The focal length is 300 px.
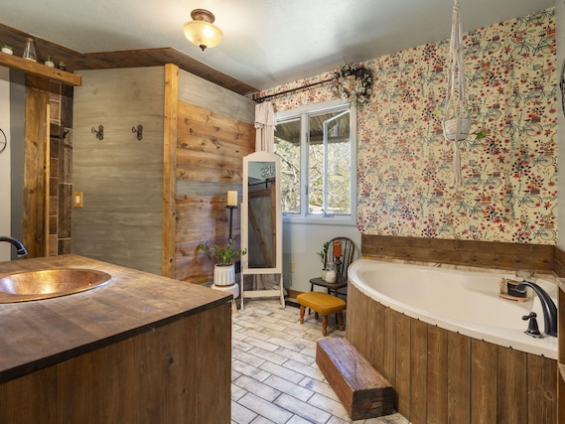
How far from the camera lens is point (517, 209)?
2455 millimetres

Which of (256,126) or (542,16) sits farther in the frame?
(256,126)

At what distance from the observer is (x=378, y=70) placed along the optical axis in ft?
10.2

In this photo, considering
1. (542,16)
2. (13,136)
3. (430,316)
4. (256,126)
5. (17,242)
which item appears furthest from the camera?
(256,126)

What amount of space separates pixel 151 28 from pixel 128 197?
1.56 m

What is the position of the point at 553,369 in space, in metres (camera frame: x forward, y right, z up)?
(1.23, 1.12, -0.65)

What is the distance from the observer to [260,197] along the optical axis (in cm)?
364

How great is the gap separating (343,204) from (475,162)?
1.36 meters

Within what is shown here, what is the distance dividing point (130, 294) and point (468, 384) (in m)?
1.58

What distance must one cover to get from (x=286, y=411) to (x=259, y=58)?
10.2 ft

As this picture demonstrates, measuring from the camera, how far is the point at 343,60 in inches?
125

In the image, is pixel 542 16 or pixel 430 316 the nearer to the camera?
pixel 430 316

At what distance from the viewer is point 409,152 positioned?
2.92 meters

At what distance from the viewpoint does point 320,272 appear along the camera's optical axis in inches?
140

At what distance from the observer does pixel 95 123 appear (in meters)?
3.12

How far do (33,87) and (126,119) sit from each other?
2.96 ft

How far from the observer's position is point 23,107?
295cm

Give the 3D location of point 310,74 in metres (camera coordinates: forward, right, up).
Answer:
(3.55, 0.33, 1.61)

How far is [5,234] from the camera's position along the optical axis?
280 centimetres

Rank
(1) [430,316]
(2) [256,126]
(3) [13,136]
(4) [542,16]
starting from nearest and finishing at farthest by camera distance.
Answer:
(1) [430,316]
(4) [542,16]
(3) [13,136]
(2) [256,126]

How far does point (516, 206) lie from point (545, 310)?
136cm

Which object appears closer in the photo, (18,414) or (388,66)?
(18,414)

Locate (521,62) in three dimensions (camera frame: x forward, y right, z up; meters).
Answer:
(2.43, 1.96, 1.22)
